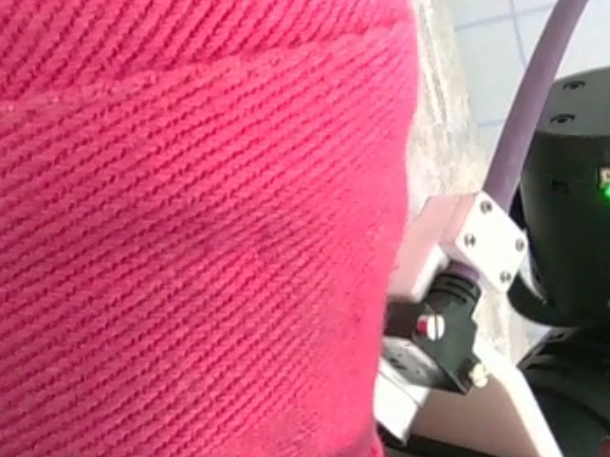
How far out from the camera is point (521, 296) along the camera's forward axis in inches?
8.72

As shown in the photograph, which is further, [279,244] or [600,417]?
[600,417]

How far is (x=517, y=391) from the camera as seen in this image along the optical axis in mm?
162

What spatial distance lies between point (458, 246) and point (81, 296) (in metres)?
0.10

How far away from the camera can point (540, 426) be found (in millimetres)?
166

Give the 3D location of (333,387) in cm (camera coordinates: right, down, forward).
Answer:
(0.3, 1.9, 8.0)

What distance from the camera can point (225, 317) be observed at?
0.216 feet

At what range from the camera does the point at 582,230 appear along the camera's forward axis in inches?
7.61

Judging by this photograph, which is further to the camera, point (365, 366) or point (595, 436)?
point (595, 436)

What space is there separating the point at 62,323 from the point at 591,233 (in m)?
0.17

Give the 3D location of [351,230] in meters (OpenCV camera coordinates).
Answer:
(0.005, 0.000, 0.073)

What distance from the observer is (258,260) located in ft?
0.22

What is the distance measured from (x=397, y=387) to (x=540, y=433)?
0.128ft

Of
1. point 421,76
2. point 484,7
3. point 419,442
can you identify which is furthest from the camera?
point 484,7

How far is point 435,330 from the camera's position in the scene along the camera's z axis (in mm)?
147

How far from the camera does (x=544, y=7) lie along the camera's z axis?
0.49m

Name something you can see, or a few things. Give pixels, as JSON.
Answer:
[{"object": "pants", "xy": [76, 221]}]

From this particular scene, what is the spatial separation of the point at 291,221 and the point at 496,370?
4.23 inches
